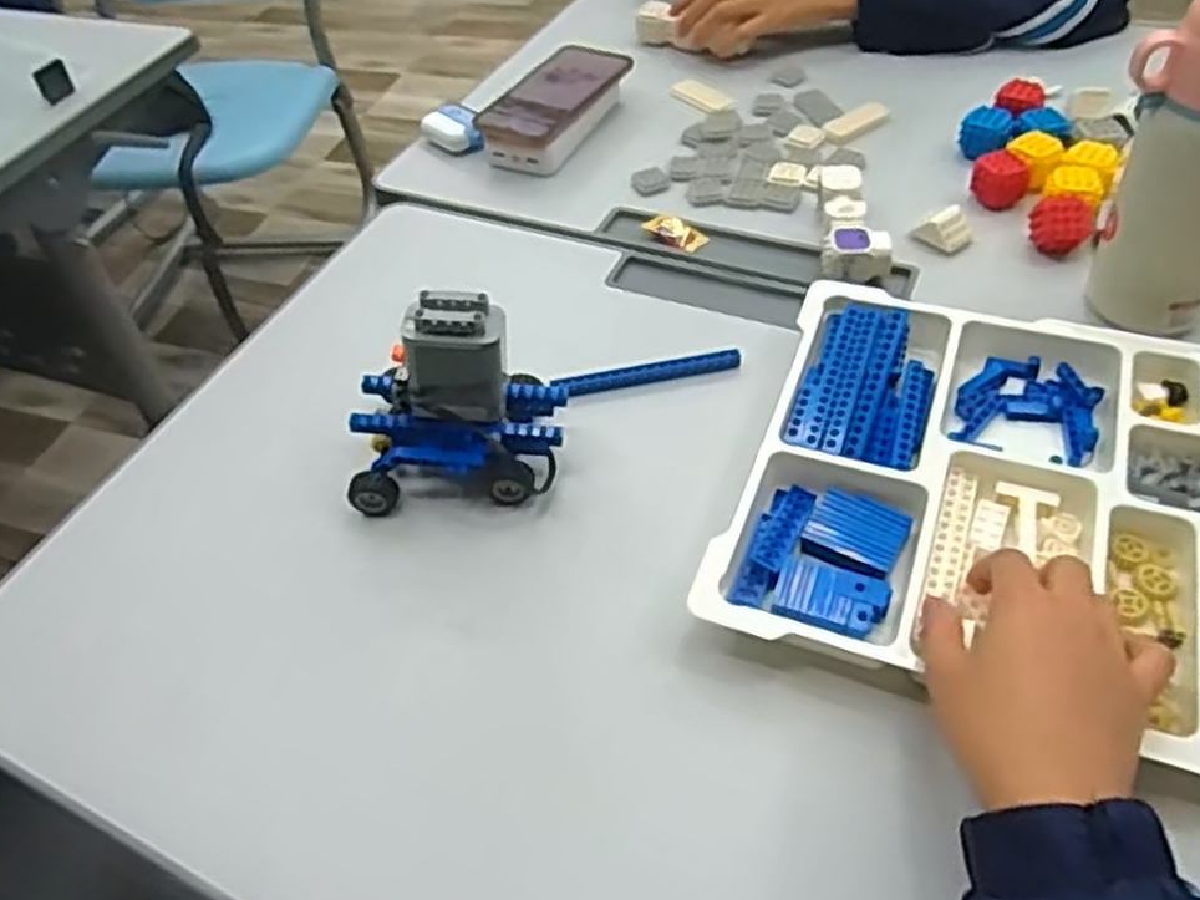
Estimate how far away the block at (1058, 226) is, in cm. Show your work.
Edges: (1027, 226), (1096, 226)
True size ≈ 4.8 cm
Apparent size = 1096 - 1027 = 69 px
Focal length ≈ 970 px
Distance from the camera = focal length · true size / apparent size = 970 · 4.8 / 69 = 67.5 cm
